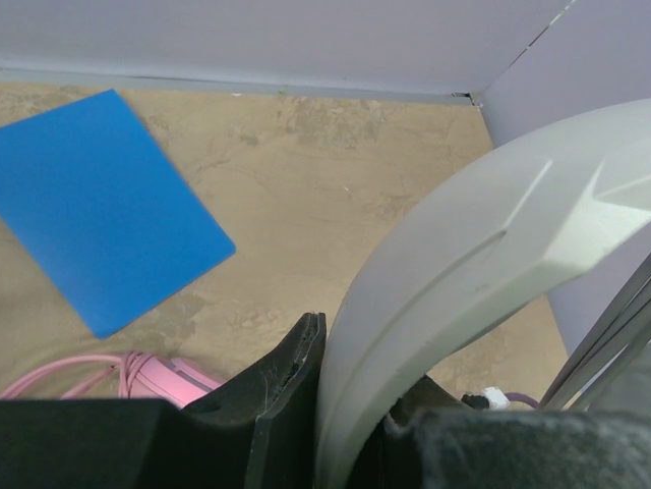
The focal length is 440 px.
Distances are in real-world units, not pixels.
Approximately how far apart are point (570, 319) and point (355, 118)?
43.4 centimetres

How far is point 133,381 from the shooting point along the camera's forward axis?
0.36 m

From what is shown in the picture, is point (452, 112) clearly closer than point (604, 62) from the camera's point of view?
No

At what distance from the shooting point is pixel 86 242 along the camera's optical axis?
452 mm

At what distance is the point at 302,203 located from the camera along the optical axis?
21.72 inches

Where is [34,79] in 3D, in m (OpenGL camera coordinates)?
(-0.312, 0.177, -0.501)

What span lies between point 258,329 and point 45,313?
0.20 m

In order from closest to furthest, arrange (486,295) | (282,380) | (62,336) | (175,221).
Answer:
(486,295) < (282,380) < (62,336) < (175,221)

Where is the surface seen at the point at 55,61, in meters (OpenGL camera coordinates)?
(-0.299, 0.203, -0.515)

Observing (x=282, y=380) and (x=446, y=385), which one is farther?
(x=446, y=385)

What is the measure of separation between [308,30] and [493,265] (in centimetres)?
55.0

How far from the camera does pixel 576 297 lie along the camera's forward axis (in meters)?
0.61

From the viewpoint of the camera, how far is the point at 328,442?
3.10 inches

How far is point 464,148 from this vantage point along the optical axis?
0.68 meters

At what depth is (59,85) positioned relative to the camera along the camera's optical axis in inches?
19.97

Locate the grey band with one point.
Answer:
[459, 265]

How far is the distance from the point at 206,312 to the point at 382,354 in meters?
0.42

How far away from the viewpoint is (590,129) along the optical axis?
6.6 centimetres
